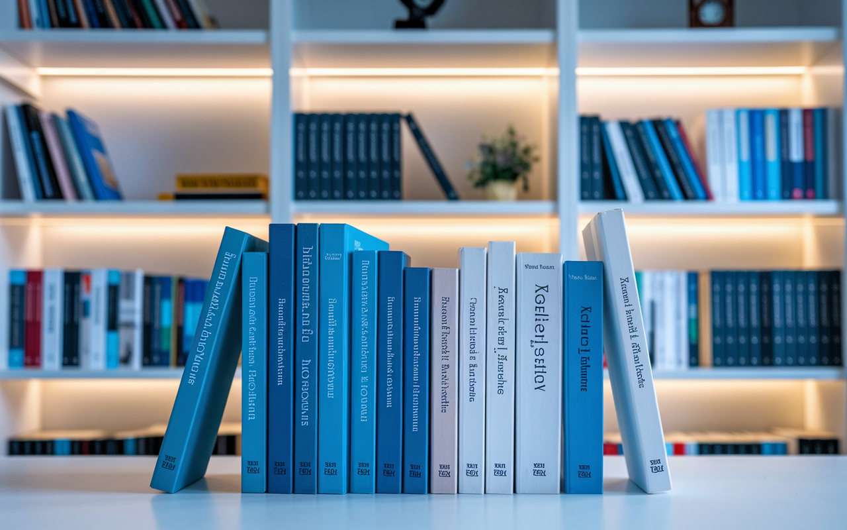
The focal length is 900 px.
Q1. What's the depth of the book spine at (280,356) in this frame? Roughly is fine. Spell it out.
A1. Thirty-two inches

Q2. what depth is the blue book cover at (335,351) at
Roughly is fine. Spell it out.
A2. Thirty-two inches

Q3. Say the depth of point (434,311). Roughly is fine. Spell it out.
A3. Thirty-two inches

